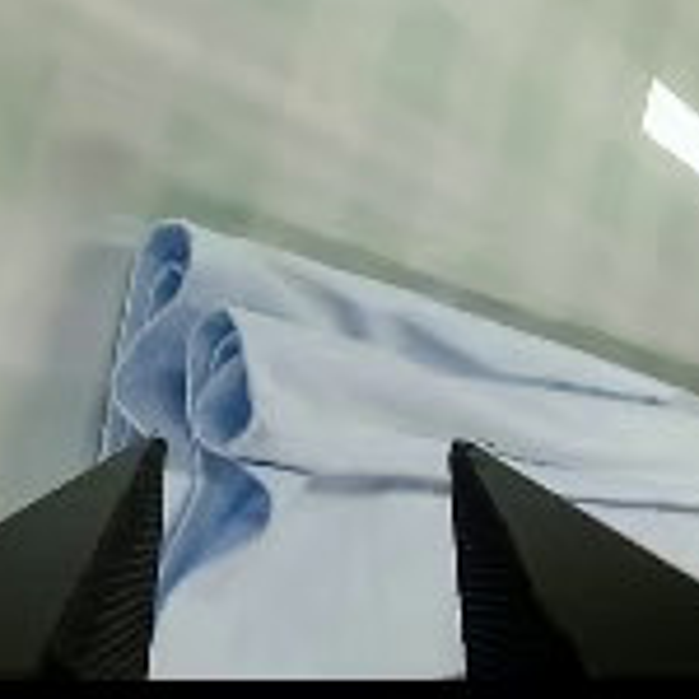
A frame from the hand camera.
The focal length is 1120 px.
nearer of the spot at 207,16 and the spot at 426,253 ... the spot at 207,16
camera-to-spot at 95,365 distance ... 297 millimeters
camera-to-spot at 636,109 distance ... 503 millimeters
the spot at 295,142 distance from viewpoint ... 341 millimeters
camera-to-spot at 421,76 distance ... 383 millimeters
